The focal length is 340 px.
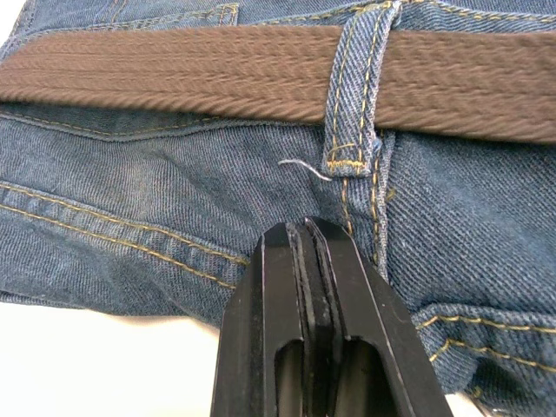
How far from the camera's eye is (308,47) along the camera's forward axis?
98mm

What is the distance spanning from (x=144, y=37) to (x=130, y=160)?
4.5 centimetres

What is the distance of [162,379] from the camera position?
0.11 m

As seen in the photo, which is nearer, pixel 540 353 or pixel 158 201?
pixel 540 353

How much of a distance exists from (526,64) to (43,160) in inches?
6.38

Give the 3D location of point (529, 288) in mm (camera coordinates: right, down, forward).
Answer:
(54, 18, 72)

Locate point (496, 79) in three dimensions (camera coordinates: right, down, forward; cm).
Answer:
(5.4, -3.1, 8.3)

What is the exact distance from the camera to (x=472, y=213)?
0.08 meters

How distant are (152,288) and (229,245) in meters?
0.03

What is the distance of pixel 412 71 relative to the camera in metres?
0.09

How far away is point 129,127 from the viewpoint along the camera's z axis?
0.401 ft

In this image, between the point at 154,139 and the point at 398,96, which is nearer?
the point at 398,96

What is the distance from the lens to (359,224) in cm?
8.6

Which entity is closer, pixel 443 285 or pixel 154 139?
pixel 443 285

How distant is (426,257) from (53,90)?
0.14m

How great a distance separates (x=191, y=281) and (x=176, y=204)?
0.03m

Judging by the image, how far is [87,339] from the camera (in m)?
0.12

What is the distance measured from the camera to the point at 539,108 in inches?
3.16

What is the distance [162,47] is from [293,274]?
9.4 centimetres

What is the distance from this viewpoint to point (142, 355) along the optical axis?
11.5 cm

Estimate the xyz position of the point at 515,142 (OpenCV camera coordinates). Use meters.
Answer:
(0.060, -0.016, 0.086)
